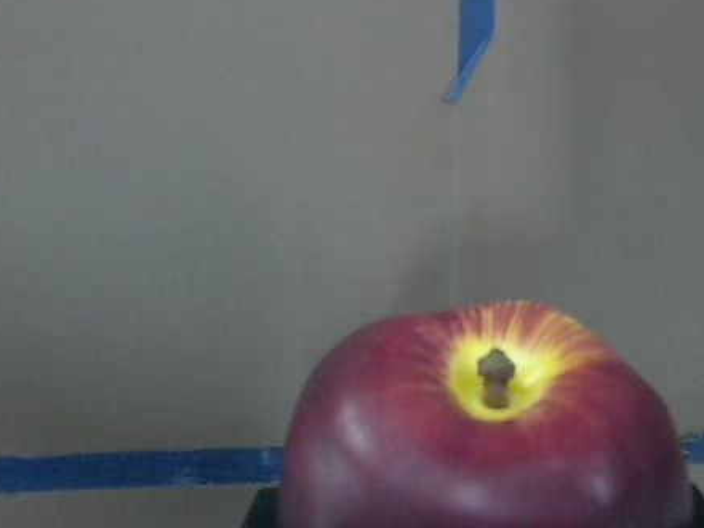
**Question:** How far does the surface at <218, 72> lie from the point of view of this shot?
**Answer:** 19.7cm

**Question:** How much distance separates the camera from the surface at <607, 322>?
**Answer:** 20.8cm

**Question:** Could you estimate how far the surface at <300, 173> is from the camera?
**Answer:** 20.0cm

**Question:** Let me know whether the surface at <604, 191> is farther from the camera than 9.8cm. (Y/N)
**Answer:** Y

